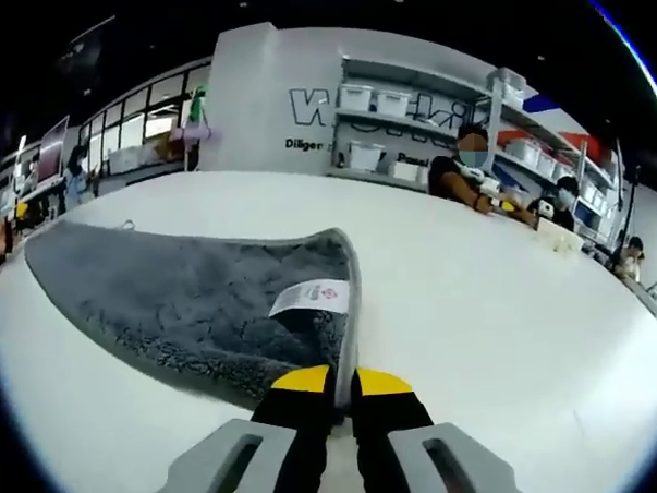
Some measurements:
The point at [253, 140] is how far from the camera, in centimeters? 246.2
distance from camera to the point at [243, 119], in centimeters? 234.0
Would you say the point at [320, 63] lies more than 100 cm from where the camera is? yes
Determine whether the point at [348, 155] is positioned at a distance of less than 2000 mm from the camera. no
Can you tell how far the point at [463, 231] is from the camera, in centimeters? 43.6
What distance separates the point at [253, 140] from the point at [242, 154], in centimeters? 21.7
